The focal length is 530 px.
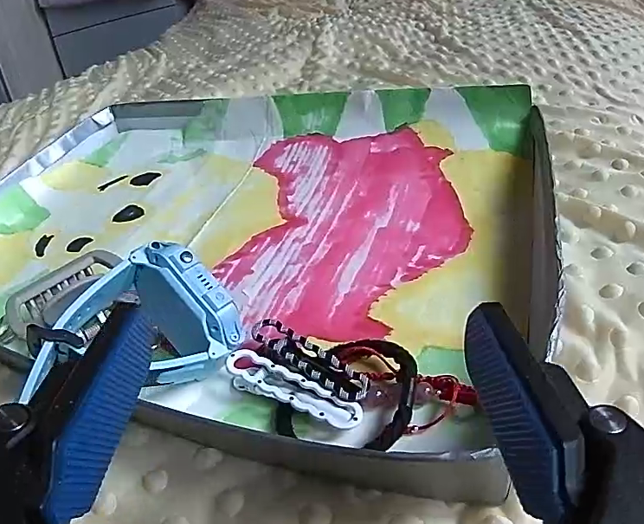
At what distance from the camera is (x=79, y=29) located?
1219 millimetres

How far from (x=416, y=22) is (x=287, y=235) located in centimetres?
43.4

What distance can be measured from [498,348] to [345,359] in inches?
4.51

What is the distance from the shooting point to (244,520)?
0.539ft

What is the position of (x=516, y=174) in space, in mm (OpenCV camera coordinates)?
(112, -47, 289)

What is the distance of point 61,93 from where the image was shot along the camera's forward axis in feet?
1.80

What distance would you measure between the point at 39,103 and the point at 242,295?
17.54 inches

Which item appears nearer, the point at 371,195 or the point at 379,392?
the point at 379,392

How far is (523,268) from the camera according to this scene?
23.3cm

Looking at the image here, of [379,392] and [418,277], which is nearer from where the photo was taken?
[379,392]

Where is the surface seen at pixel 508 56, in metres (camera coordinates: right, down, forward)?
(0.176, -0.184, 0.446)

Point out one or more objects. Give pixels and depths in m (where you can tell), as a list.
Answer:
- checkered clip [299, 373]: 0.198 m
- red cord bracelet [429, 391]

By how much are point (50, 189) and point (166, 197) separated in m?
0.11

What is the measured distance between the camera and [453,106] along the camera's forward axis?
32.3cm

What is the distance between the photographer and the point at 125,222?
1.058ft

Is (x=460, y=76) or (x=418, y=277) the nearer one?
(x=418, y=277)

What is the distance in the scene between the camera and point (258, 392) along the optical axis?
0.20 m

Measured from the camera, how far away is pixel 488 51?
1.517 ft
